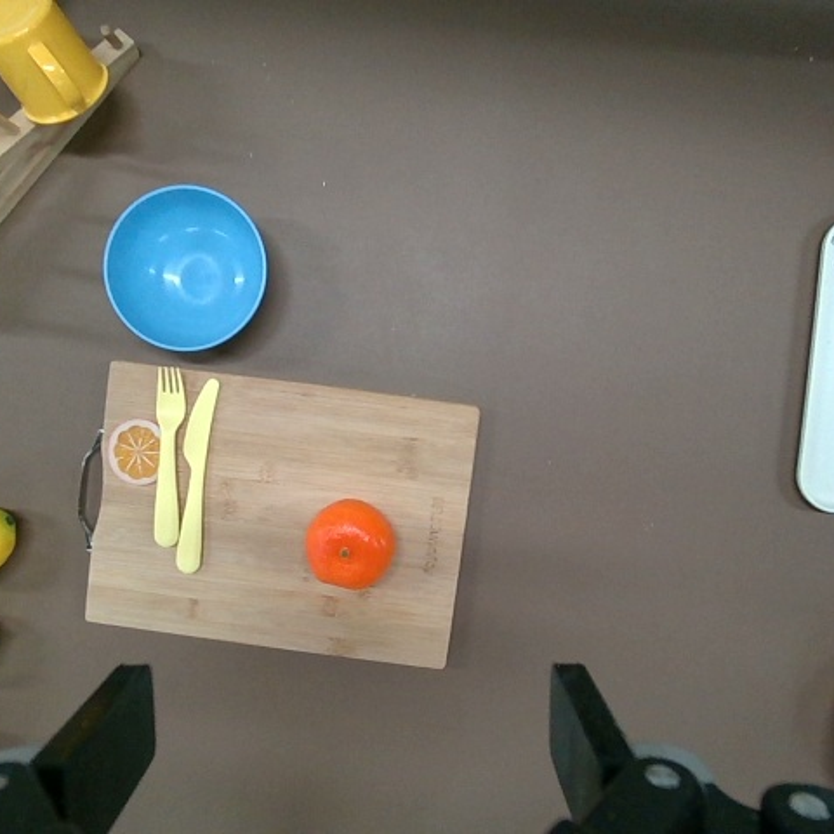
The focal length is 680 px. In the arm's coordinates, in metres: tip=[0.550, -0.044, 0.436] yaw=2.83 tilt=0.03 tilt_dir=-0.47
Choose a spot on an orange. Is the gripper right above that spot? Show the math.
Orange: at (350, 537)
Going straight down, the gripper lands at: (400, 453)
Gap right in the image ~ -0.040 m
Gap up in the image ~ -0.060 m
Image right, in the arm's axes = (cos(yaw), sin(yaw)) = (cos(2.83), sin(2.83)) = (-0.952, 0.307)
Image up, in the arm's axes = (-sin(yaw), cos(yaw)) = (-0.307, -0.952)
Move = gap right * image right + gap up * image up = -0.040 * (-0.952, 0.307) + (-0.060) * (-0.307, -0.952) = (0.056, 0.045) m
Target = tip + move = (0.550, -0.044) + (0.056, 0.045) = (0.606, 0.001) m
Distance to move = sqrt(0.056**2 + 0.045**2) = 0.072 m
Lined up (within 0.02 m)? 0.072 >= 0.02, so no
